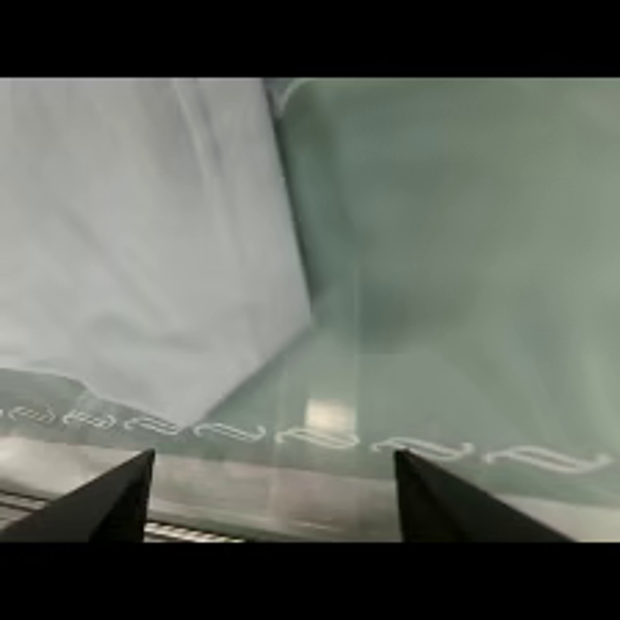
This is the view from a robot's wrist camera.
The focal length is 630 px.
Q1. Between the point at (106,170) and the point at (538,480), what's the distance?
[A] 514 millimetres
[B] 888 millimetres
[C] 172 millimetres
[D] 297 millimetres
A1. C

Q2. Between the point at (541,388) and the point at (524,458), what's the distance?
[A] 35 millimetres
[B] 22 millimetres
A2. A

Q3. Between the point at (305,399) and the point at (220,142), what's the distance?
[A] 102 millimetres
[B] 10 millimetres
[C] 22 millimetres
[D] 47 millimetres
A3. A

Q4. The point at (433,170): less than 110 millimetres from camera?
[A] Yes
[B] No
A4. B

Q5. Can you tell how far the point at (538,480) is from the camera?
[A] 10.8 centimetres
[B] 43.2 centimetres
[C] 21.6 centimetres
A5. C

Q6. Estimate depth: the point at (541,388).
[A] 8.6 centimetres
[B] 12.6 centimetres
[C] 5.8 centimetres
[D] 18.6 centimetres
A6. D

